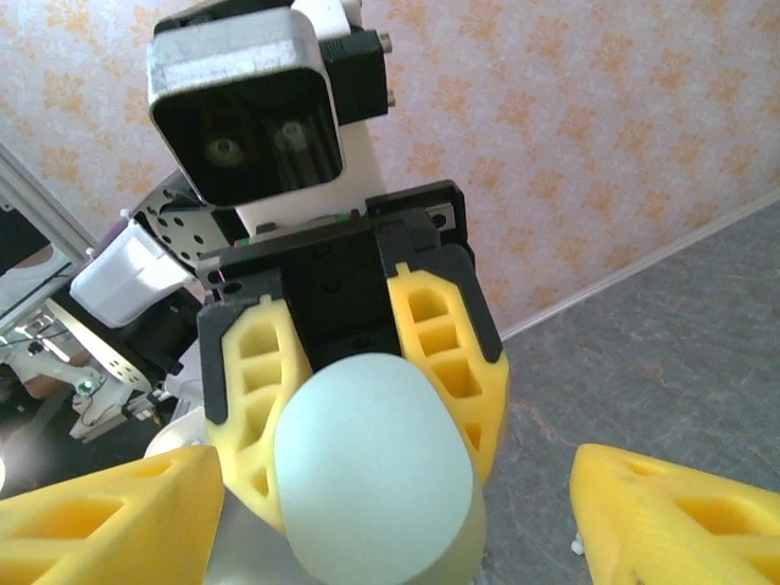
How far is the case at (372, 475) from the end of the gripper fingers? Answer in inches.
0.2 inches
